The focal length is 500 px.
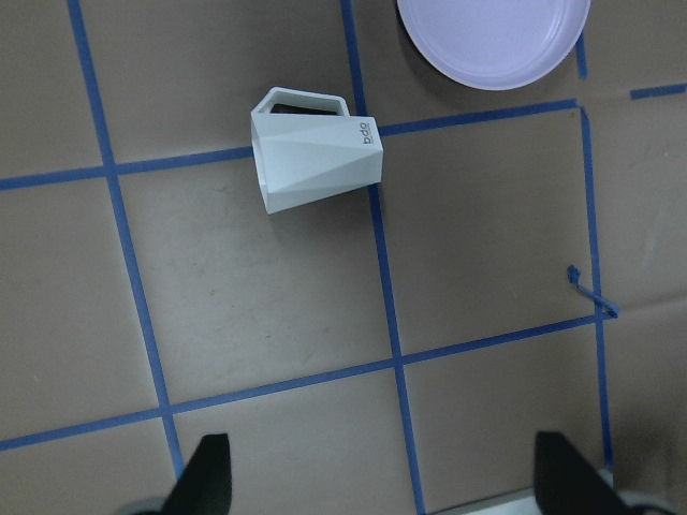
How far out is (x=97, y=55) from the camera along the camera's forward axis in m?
0.434

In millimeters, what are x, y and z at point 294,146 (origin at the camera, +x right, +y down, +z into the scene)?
(-44, -90, 406)

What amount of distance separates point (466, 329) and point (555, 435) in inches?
16.06

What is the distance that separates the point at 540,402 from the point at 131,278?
0.462 meters

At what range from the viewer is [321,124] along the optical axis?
0.420 meters

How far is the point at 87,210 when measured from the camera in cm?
45.1

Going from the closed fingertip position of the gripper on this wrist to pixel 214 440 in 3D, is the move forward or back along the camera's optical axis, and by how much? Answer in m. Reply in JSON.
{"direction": "back", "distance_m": 0.022}

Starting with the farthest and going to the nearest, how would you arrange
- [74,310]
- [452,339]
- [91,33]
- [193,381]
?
[452,339]
[193,381]
[74,310]
[91,33]

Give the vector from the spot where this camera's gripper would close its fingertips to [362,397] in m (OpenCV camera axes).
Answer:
(0.003, 0.092, 0.369)

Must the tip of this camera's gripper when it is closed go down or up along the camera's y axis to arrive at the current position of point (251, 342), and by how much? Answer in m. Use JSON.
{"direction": "down", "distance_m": 0.028}

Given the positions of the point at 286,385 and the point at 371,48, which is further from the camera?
the point at 286,385

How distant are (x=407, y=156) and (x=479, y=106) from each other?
90 millimetres

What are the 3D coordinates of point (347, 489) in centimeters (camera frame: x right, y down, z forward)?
(-0.1, 25.5, 54.3)

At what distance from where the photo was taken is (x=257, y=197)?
1.567 ft

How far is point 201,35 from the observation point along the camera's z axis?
1.467ft

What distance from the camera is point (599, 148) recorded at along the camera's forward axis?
0.537 meters

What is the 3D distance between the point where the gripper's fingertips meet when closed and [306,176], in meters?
0.286

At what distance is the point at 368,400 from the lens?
53.1 cm

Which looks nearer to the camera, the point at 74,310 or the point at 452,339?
the point at 74,310

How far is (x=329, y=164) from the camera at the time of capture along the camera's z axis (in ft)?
1.368

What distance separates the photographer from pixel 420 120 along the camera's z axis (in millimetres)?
496

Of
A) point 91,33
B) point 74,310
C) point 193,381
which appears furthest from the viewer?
point 193,381

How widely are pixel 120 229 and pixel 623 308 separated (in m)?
0.547

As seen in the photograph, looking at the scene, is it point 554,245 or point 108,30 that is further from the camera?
point 554,245

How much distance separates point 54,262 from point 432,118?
1.257 ft

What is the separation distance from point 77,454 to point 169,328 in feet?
0.502

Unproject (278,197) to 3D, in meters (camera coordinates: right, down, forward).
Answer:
(-0.059, -0.050, 0.421)
